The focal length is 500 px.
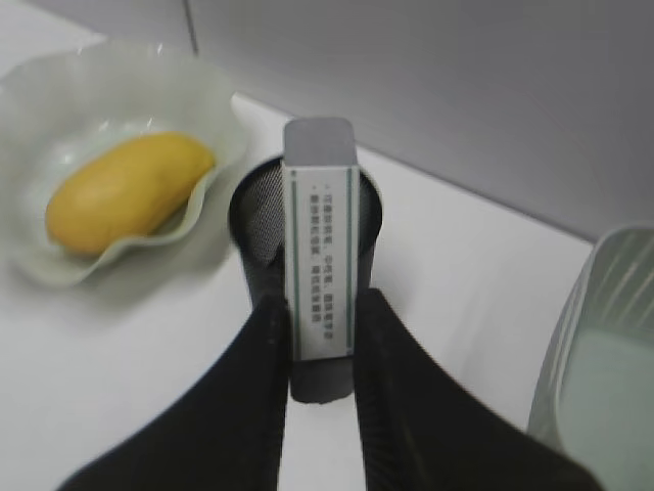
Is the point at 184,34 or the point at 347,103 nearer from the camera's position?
the point at 347,103

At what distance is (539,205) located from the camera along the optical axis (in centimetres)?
37.3

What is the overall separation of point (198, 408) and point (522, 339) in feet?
0.938

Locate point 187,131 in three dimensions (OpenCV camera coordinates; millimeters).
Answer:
(-120, -80, 424)

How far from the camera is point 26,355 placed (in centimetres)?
30.8

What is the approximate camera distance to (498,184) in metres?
0.381

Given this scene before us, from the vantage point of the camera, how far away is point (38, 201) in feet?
1.259

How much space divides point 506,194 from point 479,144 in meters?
0.048

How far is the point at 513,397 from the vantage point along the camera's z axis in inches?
11.67

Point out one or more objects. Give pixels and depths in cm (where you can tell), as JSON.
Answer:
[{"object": "black mesh pen holder", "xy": [261, 215]}, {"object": "white label", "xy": [319, 235], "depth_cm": 10.5}]

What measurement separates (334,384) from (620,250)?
23.7cm

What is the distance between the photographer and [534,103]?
318 millimetres

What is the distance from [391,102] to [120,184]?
0.203 m

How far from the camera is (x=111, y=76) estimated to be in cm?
42.5

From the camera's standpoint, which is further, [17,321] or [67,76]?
[67,76]

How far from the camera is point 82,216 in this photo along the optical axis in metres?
0.327

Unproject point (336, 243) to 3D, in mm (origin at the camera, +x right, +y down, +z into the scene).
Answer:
(2, 4, 106)

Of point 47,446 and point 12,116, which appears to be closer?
point 47,446
